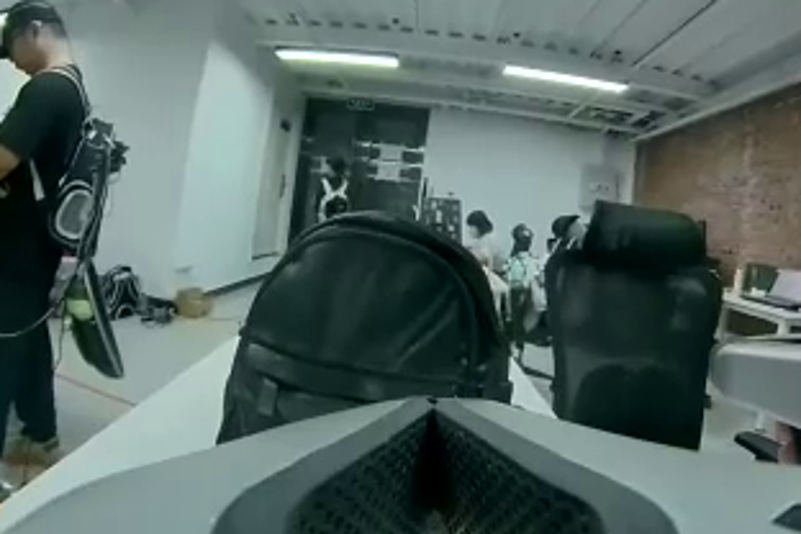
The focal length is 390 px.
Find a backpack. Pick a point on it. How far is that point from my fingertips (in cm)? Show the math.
Where the fingertips would meet: pixel (453, 390), depth: about 11.0 cm
Backpack: pixel (363, 324), depth: about 35.4 cm
Forward = object depth - fingertip depth = 35.4 - 11.0 = 24.4 cm
Right of the fingertips: about -6.7 cm
Down from the fingertips: about 5.3 cm
Distance = sqrt(forward^2 + right^2 + down^2) = sqrt(24.4^2 + (-6.7)^2 + 5.3^2) = 25.9 cm
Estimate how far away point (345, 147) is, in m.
4.802
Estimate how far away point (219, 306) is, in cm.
339.7
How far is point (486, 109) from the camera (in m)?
4.673
